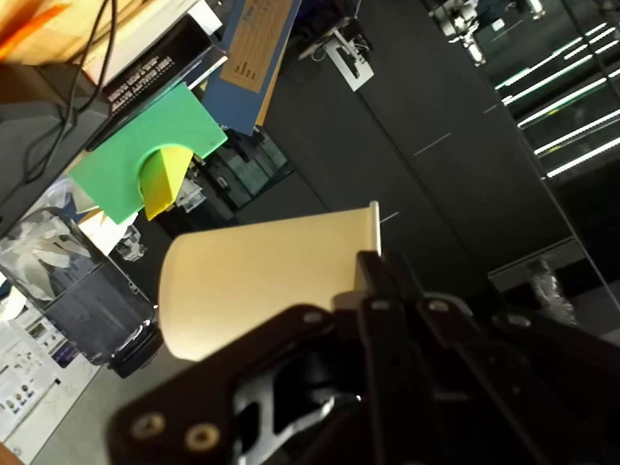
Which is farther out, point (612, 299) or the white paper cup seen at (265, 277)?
point (612, 299)
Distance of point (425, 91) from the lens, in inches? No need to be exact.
199
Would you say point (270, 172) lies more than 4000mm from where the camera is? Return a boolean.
True
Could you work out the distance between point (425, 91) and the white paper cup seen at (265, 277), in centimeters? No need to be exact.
525
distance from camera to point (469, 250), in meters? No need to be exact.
5.58
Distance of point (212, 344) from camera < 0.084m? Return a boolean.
False
